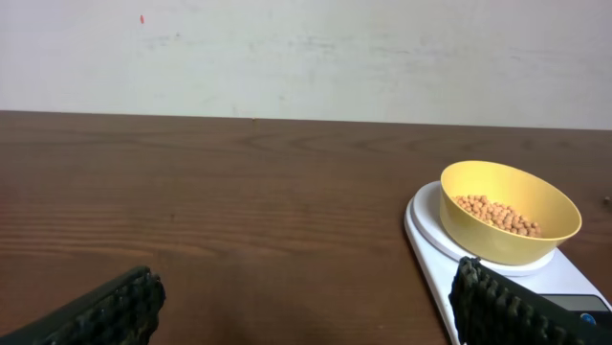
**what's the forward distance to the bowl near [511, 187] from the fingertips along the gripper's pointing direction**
8.8 inches

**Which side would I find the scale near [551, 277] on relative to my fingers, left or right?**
Right

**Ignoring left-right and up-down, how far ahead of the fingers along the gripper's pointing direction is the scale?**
5.7 inches

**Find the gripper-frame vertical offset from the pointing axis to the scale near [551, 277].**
5.6 inches down

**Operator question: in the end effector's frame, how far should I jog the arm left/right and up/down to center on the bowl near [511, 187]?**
8.7 inches to the right, 3.5 inches down

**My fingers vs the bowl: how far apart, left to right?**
8.7 inches to the right

